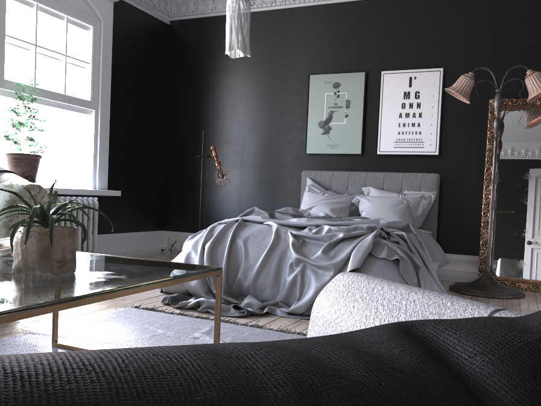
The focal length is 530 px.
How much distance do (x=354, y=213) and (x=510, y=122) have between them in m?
2.10

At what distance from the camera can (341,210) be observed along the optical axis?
6422 mm

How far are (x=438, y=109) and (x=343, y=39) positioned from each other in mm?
1593

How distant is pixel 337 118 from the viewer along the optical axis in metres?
7.07

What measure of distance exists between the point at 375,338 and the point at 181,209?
7856 mm

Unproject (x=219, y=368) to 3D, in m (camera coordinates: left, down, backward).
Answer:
(0.03, 0.10, -0.31)

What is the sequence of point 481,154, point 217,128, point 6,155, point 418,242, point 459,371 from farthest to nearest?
point 217,128
point 481,154
point 6,155
point 418,242
point 459,371

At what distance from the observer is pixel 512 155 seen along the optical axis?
20.2 ft

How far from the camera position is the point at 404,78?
6701mm

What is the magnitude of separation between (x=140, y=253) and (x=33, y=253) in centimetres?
577

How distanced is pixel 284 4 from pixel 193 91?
1822mm

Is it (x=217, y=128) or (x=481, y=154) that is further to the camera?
(x=217, y=128)

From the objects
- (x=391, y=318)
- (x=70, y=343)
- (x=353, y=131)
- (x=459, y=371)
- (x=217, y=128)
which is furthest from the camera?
(x=217, y=128)

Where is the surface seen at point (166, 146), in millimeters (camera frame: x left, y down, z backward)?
(1599, -868, -8263)

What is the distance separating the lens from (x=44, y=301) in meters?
1.66

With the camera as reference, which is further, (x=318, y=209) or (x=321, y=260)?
(x=318, y=209)

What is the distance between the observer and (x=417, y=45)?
6693 millimetres

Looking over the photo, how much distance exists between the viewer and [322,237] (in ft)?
14.3

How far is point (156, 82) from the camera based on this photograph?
8.01 m

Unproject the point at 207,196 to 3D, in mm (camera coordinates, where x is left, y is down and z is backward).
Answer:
(938, -88, -7952)

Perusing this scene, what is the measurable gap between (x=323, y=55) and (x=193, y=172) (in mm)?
2550

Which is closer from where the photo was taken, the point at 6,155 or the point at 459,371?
the point at 459,371

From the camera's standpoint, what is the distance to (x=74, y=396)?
0.25 metres
